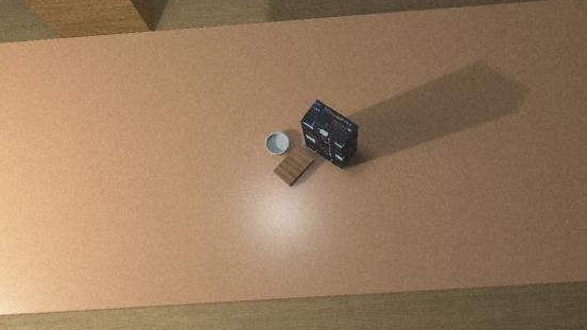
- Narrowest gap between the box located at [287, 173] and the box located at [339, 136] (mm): 15 millimetres
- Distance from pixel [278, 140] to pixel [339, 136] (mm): 209 millimetres
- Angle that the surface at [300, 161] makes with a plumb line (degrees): 89°
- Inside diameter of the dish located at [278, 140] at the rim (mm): 50 millimetres
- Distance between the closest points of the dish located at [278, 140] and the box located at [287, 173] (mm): 12 millimetres
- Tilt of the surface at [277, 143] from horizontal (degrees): 0°
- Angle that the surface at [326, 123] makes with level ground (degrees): 0°
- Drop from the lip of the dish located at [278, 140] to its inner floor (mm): 12 millimetres
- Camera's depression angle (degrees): 71°
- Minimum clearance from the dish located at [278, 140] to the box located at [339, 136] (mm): 38 millimetres
